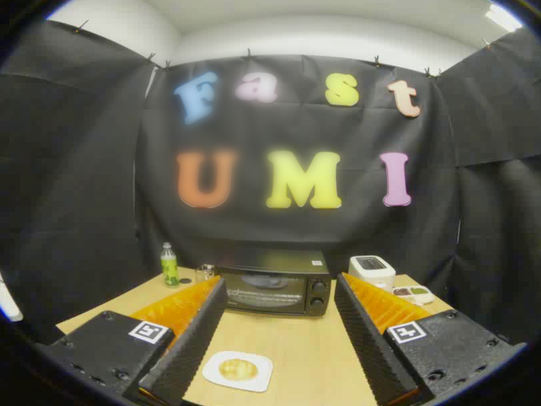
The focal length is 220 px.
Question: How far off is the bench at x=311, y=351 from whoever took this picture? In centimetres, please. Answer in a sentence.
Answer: The bench at x=311, y=351 appears at a camera distance of 40.9 centimeters.

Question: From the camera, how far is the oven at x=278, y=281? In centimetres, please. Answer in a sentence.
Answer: The oven at x=278, y=281 lies at roughly 56.7 centimeters from the camera.

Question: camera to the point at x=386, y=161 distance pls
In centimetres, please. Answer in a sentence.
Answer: The estimated depth of the point at x=386, y=161 from the camera is 95.0 centimeters.

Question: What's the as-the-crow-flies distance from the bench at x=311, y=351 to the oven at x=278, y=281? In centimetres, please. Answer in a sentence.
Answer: A straight line from the bench at x=311, y=351 to the oven at x=278, y=281 would be 24.1 centimeters long.

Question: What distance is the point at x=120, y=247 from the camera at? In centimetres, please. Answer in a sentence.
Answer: The point at x=120, y=247 has a depth from the camera of 90.7 centimeters.

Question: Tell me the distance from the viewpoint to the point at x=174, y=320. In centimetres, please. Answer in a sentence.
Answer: The distance from the camera to the point at x=174, y=320 is 8.5 centimeters.

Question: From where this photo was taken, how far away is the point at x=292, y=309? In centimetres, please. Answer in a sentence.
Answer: From where the picture was taken, the point at x=292, y=309 is about 57.2 centimeters away.

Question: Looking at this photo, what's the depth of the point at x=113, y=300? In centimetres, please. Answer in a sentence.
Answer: The point at x=113, y=300 appears at a camera distance of 55.8 centimeters.

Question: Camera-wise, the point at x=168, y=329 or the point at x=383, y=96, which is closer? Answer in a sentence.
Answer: Depth-wise, of the point at x=168, y=329 and the point at x=383, y=96, the nearer is the point at x=168, y=329.

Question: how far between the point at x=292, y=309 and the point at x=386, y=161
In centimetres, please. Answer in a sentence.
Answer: The distance of the point at x=292, y=309 from the point at x=386, y=161 is about 86.7 centimeters.

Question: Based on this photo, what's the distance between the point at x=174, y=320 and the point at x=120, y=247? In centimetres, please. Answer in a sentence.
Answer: The estimated distance from the point at x=120, y=247 to the point at x=174, y=320 is 110.9 centimeters.

